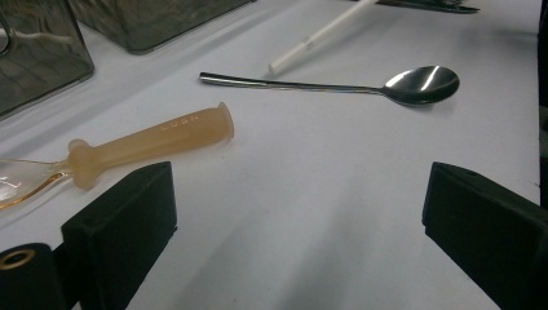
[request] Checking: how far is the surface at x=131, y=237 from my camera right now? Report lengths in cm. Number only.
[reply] 6.8
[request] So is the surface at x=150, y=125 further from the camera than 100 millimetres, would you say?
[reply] Yes
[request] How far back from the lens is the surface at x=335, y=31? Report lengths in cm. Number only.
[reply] 26.4
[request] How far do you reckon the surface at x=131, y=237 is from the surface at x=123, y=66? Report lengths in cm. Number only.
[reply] 16.4
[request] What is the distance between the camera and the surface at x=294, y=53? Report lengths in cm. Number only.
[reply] 22.5
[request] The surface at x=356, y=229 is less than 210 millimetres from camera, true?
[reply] Yes
